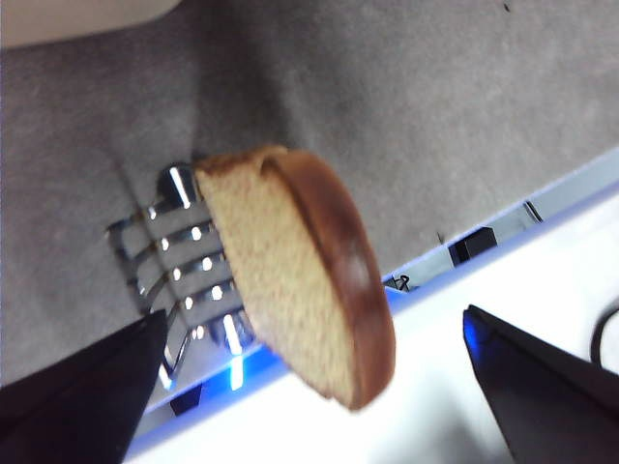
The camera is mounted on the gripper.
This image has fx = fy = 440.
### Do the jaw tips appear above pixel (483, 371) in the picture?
Yes.

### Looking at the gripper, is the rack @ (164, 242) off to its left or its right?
Left, I think.

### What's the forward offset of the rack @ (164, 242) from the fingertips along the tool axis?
Looks like 4.8 in.

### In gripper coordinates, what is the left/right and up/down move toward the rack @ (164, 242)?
Shift 3.5 in to the left and 0.9 in down.

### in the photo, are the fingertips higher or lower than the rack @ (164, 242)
In the photo, the fingertips appear lower than the rack @ (164, 242).

